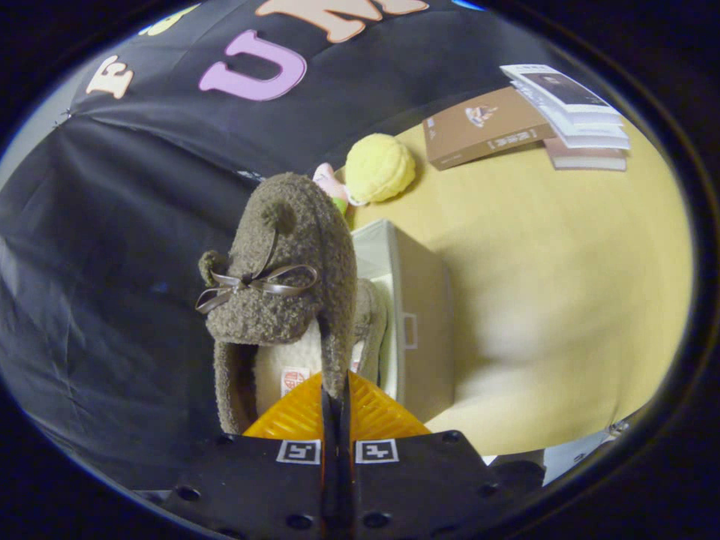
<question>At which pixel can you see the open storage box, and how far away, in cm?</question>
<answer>(424, 314), 27.5 cm</answer>
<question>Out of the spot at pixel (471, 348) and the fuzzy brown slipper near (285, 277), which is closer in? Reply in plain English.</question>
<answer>The fuzzy brown slipper near (285, 277), it seems.</answer>
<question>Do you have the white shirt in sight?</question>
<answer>No</answer>
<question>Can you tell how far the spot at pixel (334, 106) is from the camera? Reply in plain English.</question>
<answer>The camera is 63.3 cm from the spot at pixel (334, 106).</answer>
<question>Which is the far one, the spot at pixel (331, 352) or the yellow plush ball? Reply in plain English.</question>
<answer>It would be the yellow plush ball.</answer>
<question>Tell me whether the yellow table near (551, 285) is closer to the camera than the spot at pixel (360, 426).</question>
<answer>No</answer>
